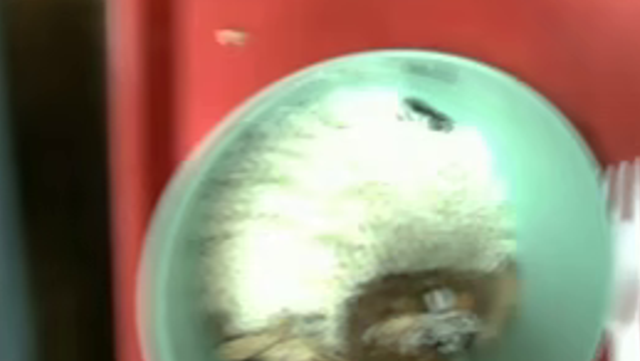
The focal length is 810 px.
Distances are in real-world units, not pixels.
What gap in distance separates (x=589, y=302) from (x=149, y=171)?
0.126 metres

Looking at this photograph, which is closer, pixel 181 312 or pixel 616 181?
pixel 181 312

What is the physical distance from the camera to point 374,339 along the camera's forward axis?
0.729 feet

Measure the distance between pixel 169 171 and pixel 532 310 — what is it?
112mm

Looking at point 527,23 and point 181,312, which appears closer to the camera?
point 181,312

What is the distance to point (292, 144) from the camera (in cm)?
22.3

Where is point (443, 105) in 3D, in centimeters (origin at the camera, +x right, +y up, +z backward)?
(3.6, 2.2, -22.9)

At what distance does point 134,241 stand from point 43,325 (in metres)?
0.037

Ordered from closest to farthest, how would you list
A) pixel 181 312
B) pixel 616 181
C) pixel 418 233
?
pixel 181 312
pixel 418 233
pixel 616 181

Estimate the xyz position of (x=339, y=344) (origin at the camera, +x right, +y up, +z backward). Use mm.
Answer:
(6, -45, -225)

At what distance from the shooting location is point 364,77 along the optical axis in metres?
0.223

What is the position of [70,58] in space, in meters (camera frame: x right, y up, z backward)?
(-0.065, 0.033, -0.222)

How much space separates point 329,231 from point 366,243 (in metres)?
0.011

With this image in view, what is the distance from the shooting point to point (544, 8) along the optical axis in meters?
0.238

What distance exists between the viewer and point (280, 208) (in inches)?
8.87

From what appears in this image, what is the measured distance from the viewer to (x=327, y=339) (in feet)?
0.739

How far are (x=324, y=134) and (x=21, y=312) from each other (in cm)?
9.6

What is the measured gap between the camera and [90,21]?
221 millimetres

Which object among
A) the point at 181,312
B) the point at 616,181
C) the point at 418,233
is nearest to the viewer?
the point at 181,312

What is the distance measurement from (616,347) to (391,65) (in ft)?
0.424

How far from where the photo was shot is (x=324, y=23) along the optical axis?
0.229 metres

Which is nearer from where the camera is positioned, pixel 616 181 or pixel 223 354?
pixel 223 354

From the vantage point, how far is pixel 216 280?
0.732 feet
